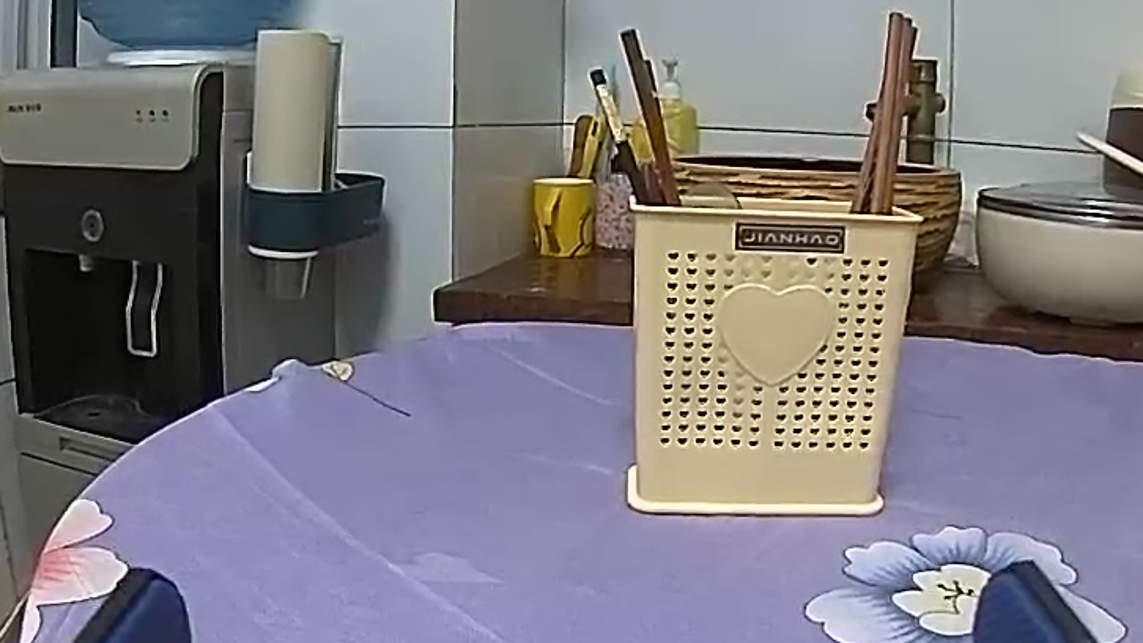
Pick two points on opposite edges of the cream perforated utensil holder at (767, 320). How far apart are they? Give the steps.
True size ≈ 13.0 cm
Edges: (635, 355), (896, 362)
Size in the image = √((896 - 635)² + (362 - 355)²) = 261 px
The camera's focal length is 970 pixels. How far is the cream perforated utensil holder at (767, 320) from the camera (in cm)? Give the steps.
Distance = focal length × true size / size in the image = 970 × 13.0 / 261 = 48.3 cm
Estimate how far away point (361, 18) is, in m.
1.129
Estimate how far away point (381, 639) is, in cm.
34.8
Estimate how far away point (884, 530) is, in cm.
45.1
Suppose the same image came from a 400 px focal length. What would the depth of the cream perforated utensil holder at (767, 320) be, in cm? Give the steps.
Distance = focal length × true size / size in the image = 400 × 13.0 / 261 = 19.9 cm
